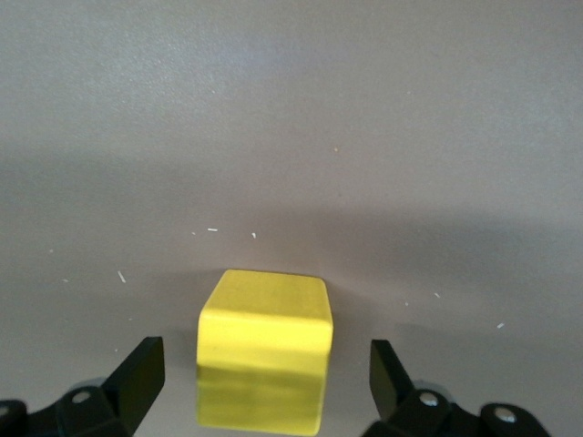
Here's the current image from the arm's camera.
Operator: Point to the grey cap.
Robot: No grey cap in view.
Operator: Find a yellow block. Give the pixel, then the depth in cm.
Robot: 265,355, 13.0 centimeters
